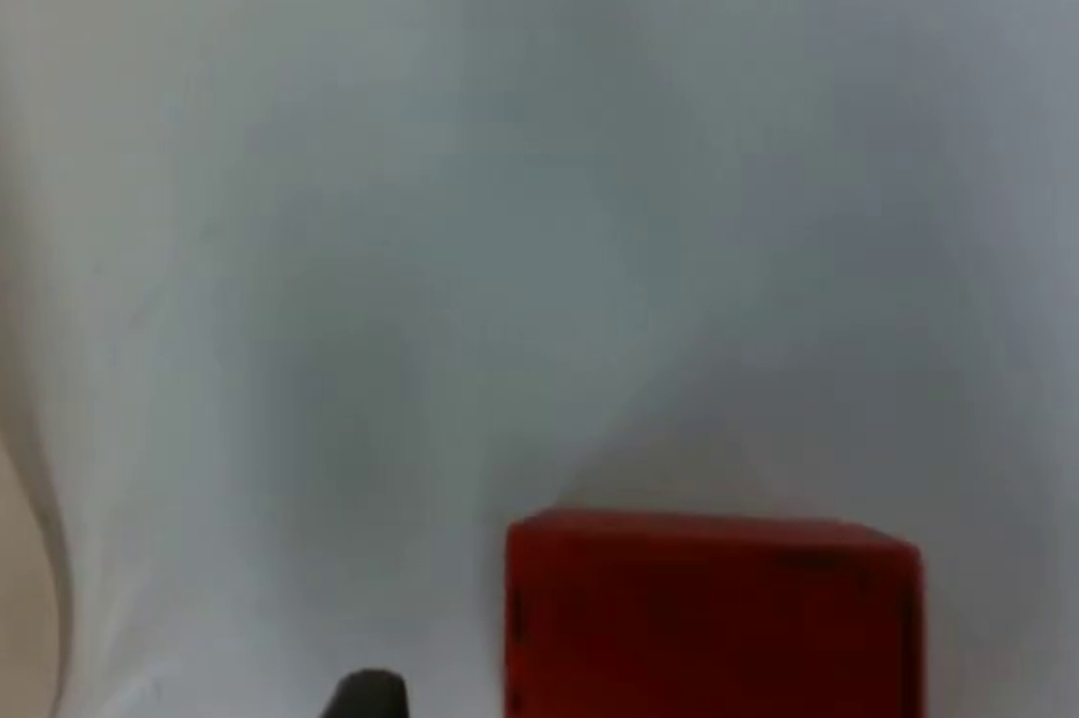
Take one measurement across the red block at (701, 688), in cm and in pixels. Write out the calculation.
True size: about 4.9 cm
Edges: (505, 688), (924, 688)
Size in pixels = 924 - 505 = 419 px
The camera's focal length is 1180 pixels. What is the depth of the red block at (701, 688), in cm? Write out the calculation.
Depth = focal length * true size / size in pixels = 1180 * 4.9 / 419 = 13.8 cm
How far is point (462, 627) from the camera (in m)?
0.195
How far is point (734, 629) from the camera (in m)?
0.139
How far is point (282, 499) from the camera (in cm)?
20.1
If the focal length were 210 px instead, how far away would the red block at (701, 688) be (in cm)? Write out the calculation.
Depth = focal length * true size / size in pixels = 210 * 4.9 / 419 = 2.5 cm
